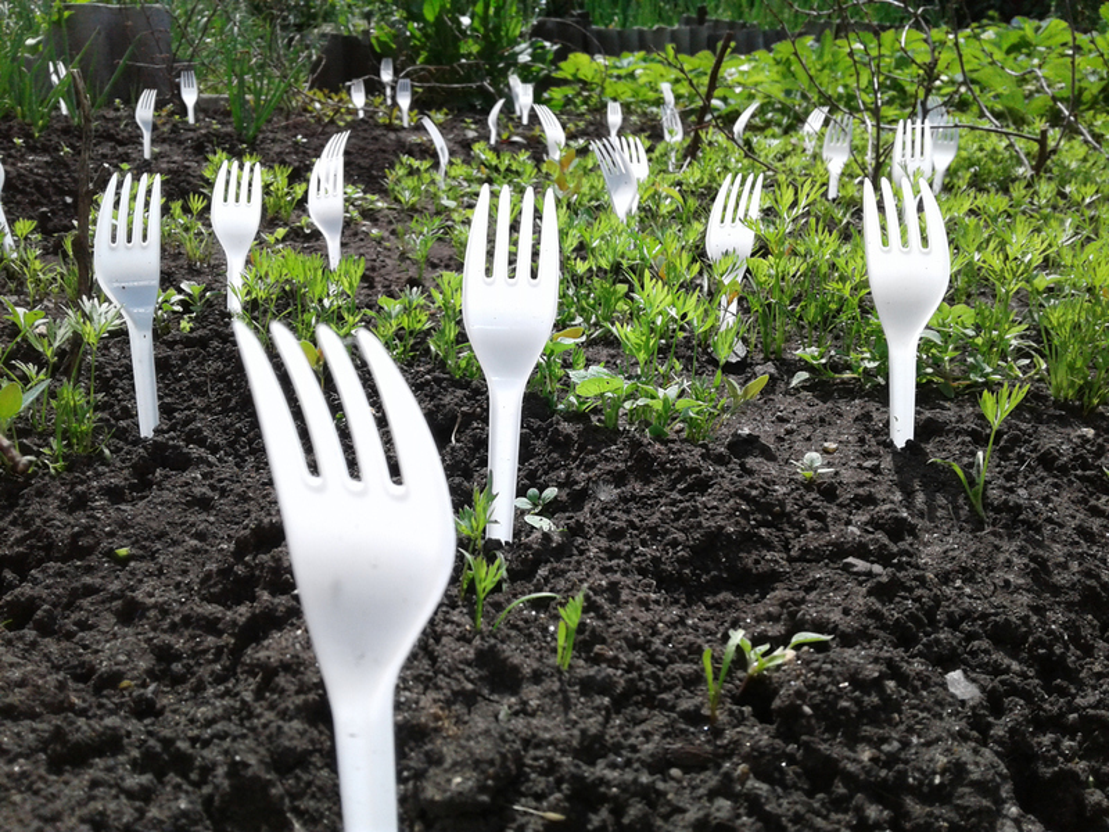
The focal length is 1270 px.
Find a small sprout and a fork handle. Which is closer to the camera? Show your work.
Small sprout: at (752, 660), depth ≈ 28.3 cm
Fork handle: at (503, 455), depth ≈ 31.1 cm
Compare the depths: 28.3 < 31.1
Answer: small sprout
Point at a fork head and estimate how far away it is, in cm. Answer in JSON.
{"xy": [350, 516], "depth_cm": 22.3}
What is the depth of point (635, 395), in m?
0.393
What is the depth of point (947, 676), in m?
0.299
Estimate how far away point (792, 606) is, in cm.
30.8
